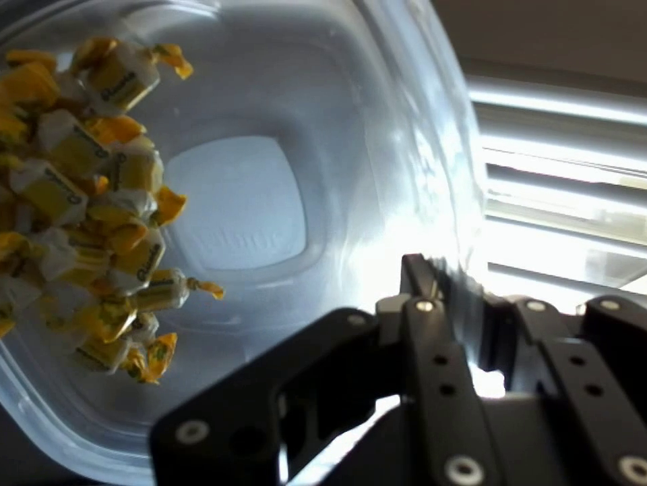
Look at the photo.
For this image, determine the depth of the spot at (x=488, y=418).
87mm
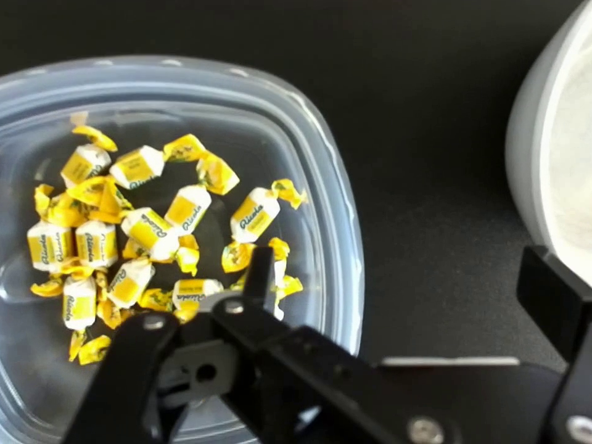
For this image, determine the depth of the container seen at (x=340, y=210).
190mm
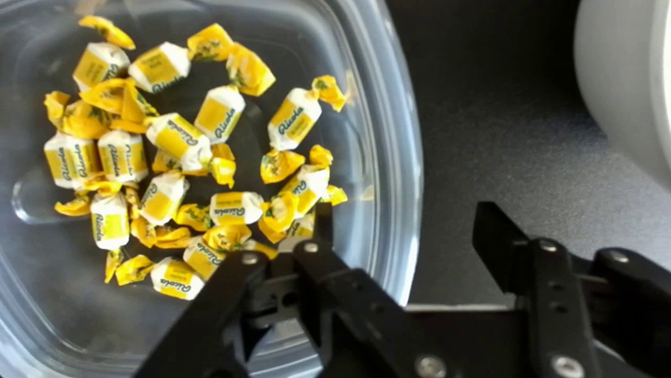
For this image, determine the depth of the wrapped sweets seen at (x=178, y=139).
160mm
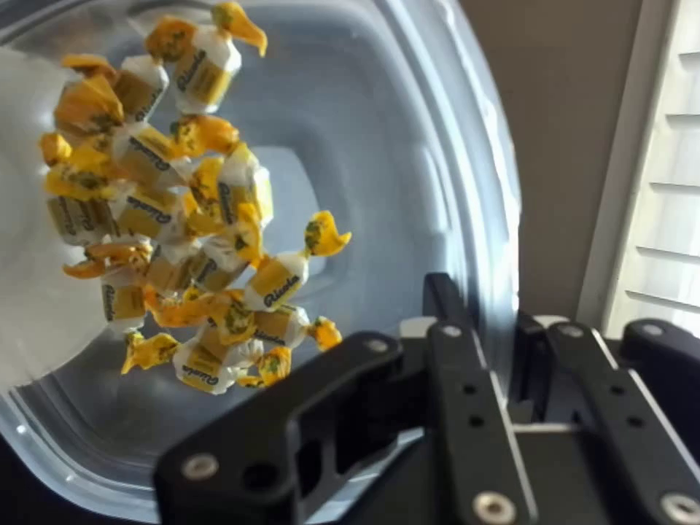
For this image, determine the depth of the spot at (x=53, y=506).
362mm
